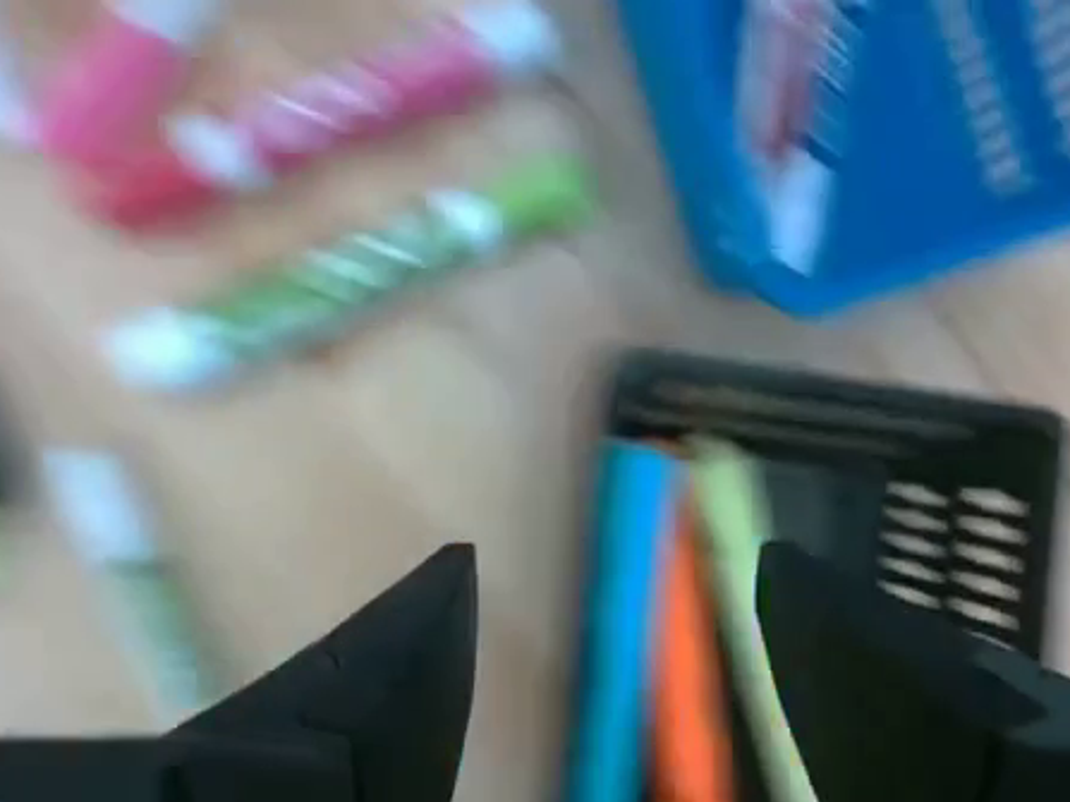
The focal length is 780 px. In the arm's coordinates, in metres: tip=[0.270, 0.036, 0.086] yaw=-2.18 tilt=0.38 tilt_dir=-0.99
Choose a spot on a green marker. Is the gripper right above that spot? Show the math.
Green marker: at (183, 348)
Spot straight below the gripper: (528, 504)
Offset right in the picture ≈ -0.085 m
Offset up in the picture ≈ 0.040 m
Picture right, in the arm's axes = (cos(yaw), sin(yaw)) = (cos(-2.18), sin(-2.18)) = (-0.572, -0.820)
Picture up, in the arm's axes = (-sin(yaw), cos(yaw)) = (0.820, -0.572)
Move = offset right · picture right + offset up · picture up = -0.085 · (-0.572, -0.820) + 0.040 · (0.820, -0.572) = (0.081, 0.047) m
Target = tip + move = (0.270, 0.036) + (0.081, 0.047) = (0.351, 0.083) m
Distance to move = √(0.081² + 0.047²) = 0.094 m
Lined up (within 0.02 m)? 0.094 ≥ 0.02, so no
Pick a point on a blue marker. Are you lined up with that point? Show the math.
Blue marker: at (602, 798)
Spot straight below the gripper: (528, 504)
Offset right in the picture ≈ 0.015 m
Offset up in the picture ≈ -0.071 m
Picture right, in the arm's axes = (cos(yaw), sin(yaw)) = (cos(-2.18), sin(-2.18)) = (-0.572, -0.820)
Picture up, in the arm's axes = (-sin(yaw), cos(yaw)) = (0.820, -0.572)
Move = offset right · picture right + offset up · picture up = 0.015 · (-0.572, -0.820) + (-0.071) · (0.820, -0.572) = (-0.067, 0.028) m
Target = tip + move = (0.270, 0.036) + (-0.067, 0.028) = (0.203, 0.064) m
Distance to move = √((-0.067)² + 0.028²) = 0.073 m
Lined up (within 0.02 m)? 0.073 ≥ 0.02, so no
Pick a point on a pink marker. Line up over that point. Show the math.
Pink marker: at (489, 46)
Spot straight below the gripper: (528, 504)
Offset right in the picture ≈ -0.011 m
Offset up in the picture ≈ 0.118 m
Picture right, in the arm's axes = (cos(yaw), sin(yaw)) = (cos(-2.18), sin(-2.18)) = (-0.572, -0.820)
Picture up, in the arm's axes = (-sin(yaw), cos(yaw)) = (0.820, -0.572)
Move = offset right · picture right + offset up · picture up = -0.011 · (-0.572, -0.820) + 0.118 · (0.820, -0.572) = (0.103, -0.058) m
Target = tip + move = (0.270, 0.036) + (0.103, -0.058) = (0.373, -0.022) m
Distance to move = √(0.103² + (-0.058)²) = 0.118 m
Already lined up (within 0.02 m)? 0.118 ≥ 0.02, so no
